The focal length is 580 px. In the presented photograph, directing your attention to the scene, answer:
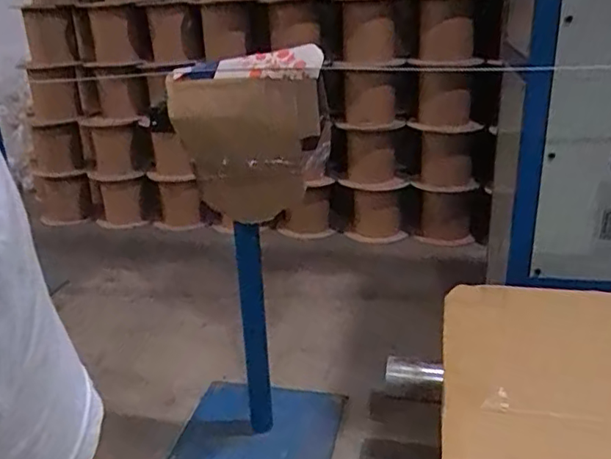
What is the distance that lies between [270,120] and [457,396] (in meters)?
0.822

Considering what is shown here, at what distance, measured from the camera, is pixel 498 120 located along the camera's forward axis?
2.230m

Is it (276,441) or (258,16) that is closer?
(276,441)

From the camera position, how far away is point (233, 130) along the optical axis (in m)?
1.393

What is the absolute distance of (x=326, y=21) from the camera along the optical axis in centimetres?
232.0

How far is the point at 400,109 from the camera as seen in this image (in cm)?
279.2

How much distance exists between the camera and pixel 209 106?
129.2cm

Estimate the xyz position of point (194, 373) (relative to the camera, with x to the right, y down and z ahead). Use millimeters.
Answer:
(-421, 545, 2185)

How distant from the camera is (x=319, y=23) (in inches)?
93.04

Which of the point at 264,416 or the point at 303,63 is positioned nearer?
the point at 303,63

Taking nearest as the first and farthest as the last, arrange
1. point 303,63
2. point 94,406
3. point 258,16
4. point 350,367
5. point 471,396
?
point 94,406, point 471,396, point 303,63, point 350,367, point 258,16

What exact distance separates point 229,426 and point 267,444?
0.143 meters

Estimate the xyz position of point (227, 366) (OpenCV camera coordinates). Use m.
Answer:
(-0.297, 0.522, 2.194)

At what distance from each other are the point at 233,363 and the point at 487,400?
5.250 feet

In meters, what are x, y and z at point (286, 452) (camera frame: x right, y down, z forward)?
(-0.053, 0.625, 1.621)

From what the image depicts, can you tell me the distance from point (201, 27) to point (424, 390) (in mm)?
1929

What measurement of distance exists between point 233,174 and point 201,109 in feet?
0.600

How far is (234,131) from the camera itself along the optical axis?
139.3cm

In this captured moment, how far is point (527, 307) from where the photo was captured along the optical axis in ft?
3.046

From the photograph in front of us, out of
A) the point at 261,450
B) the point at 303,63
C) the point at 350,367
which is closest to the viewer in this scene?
the point at 303,63

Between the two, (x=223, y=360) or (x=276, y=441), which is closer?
(x=276, y=441)

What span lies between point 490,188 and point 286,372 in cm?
124.1

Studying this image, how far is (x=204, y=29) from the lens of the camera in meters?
2.642
